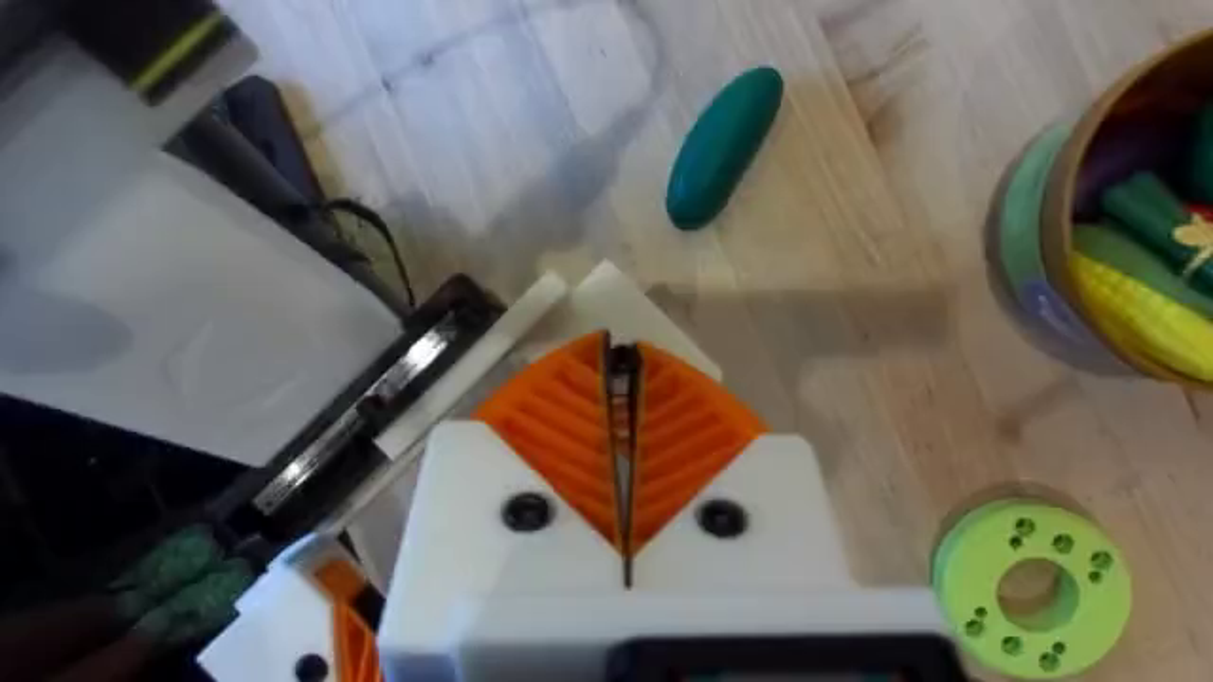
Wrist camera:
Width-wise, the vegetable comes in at 3.5 cm.
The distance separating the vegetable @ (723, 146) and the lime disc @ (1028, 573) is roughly 27.1 cm.
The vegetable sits 34.1 cm from the camera.
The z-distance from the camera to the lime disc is 35.9 cm.
